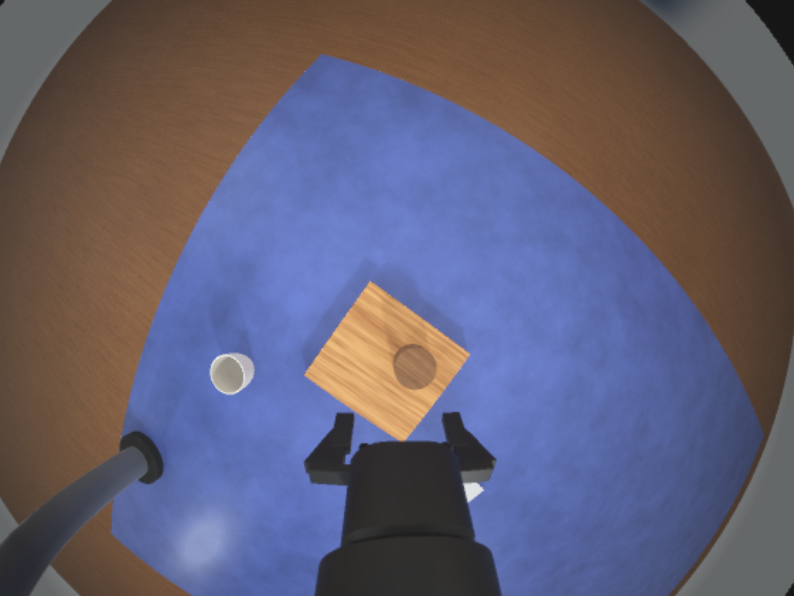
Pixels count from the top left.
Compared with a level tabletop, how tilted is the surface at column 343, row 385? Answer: 0 degrees.
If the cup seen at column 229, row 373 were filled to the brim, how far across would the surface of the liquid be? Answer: 4.4 centimeters.
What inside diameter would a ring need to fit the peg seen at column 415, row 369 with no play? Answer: 4.4 centimeters.
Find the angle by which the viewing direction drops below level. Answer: 86 degrees.
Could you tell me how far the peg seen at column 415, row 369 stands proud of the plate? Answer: 3.6 centimeters.
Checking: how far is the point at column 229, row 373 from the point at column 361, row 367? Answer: 17.3 centimeters.
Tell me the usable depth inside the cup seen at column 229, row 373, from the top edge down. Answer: 3.9 centimeters.
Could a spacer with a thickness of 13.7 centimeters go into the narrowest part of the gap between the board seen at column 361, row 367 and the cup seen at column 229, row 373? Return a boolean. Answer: False
